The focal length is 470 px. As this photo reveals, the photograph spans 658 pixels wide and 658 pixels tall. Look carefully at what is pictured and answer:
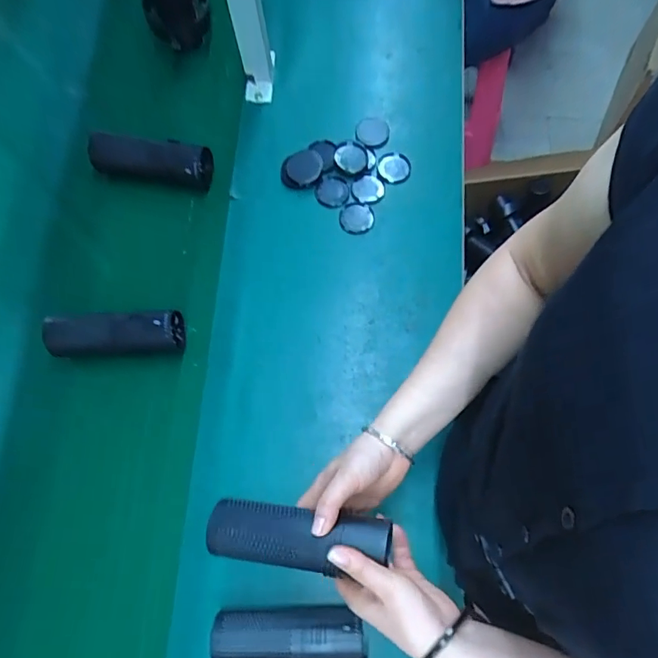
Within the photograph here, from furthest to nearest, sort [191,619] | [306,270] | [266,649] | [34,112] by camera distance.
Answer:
[34,112]
[306,270]
[191,619]
[266,649]

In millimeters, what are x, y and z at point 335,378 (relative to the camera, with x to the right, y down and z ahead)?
(12, 70, 632)

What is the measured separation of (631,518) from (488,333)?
0.239 m

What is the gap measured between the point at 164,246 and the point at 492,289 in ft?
3.708

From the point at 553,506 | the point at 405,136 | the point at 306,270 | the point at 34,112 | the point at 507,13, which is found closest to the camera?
the point at 553,506

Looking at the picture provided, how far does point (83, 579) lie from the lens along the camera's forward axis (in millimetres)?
603

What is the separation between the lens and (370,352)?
2.097 ft

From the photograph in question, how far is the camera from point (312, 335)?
0.664 metres

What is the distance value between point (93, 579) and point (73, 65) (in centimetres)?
100.1

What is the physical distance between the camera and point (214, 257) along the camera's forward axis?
140.4 centimetres

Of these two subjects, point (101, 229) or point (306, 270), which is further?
point (101, 229)

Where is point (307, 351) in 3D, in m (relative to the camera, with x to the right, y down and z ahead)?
(-0.026, 0.036, 0.658)

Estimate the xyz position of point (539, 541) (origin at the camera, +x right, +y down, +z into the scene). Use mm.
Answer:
(122, 123, 246)

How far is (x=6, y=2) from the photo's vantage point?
104.9 centimetres

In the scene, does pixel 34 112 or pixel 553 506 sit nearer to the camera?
pixel 553 506

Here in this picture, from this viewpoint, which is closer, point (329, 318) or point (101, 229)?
point (329, 318)

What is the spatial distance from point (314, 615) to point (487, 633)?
227 millimetres

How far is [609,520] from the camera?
19.6 cm

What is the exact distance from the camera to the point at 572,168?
1131 mm

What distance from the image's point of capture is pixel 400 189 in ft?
2.423

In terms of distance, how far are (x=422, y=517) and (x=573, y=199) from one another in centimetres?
38.9

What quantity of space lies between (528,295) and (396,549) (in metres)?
0.259

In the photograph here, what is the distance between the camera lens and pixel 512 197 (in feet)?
3.817
